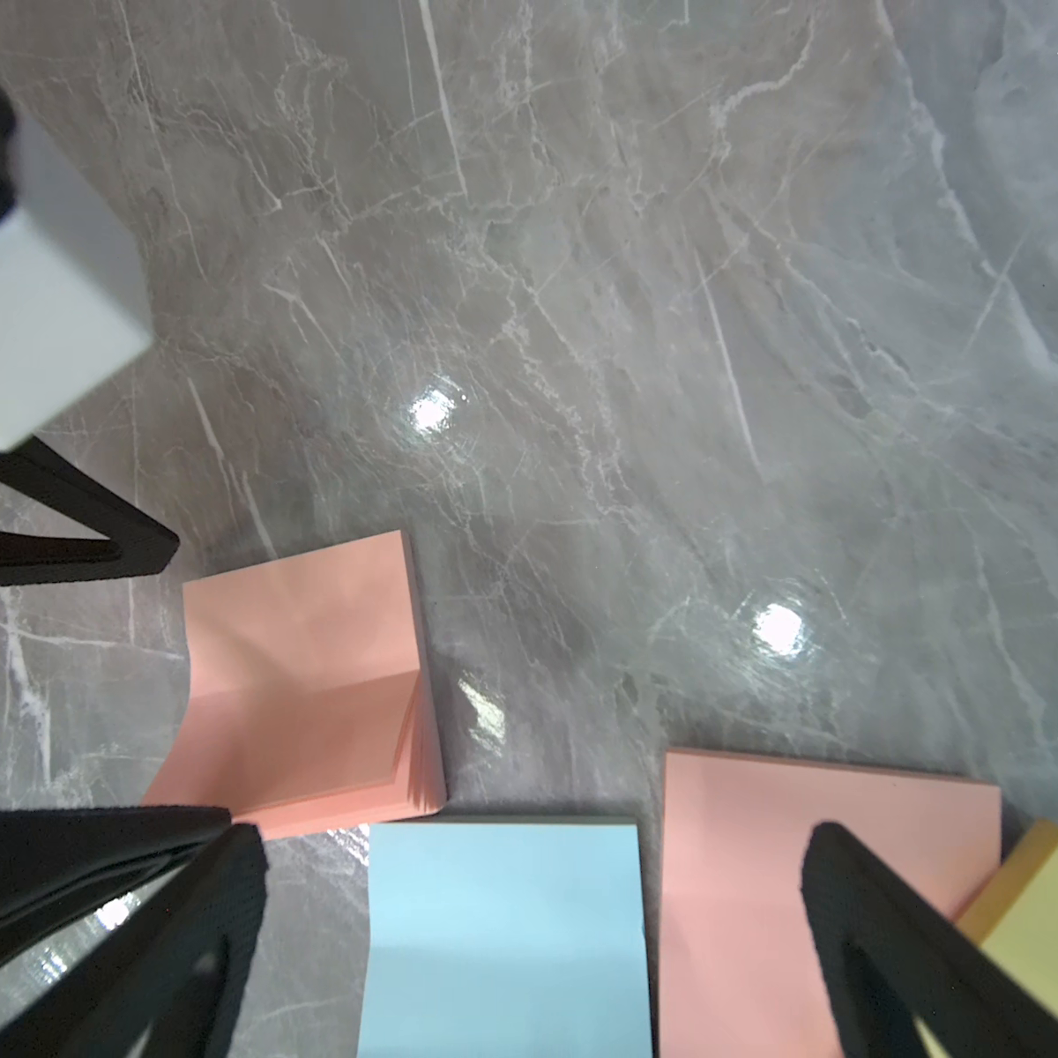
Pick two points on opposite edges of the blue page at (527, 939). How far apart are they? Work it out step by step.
Real size ≈ 7.6 cm
Opposite edges: (371, 939), (644, 939)
Size in pixels = 644 - 371 = 273 px
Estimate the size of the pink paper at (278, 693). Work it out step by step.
Real size ≈ 7.7 cm
Opposite edges: (259, 565), (300, 833)
Size in pixels = sqrt((300 - 259)^2 + (833 - 565)^2) = 271 px
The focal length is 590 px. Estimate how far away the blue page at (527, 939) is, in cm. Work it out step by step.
Distance from the camera = focal length * real size / size in pixels = 590 * 7.6 / 273 = 16.4 cm
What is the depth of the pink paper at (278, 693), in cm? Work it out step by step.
Distance from the camera = focal length * real size / size in pixels = 590 * 7.7 / 271 = 16.8 cm
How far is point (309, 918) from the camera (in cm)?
17.9
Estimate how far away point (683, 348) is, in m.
0.177
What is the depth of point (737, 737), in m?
0.161
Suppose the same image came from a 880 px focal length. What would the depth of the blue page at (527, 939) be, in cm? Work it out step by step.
Distance from the camera = focal length * real size / size in pixels = 880 * 7.6 / 273 = 24.5 cm
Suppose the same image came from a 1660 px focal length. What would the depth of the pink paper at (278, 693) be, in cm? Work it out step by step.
Distance from the camera = focal length * real size / size in pixels = 1660 * 7.7 / 271 = 47.2 cm
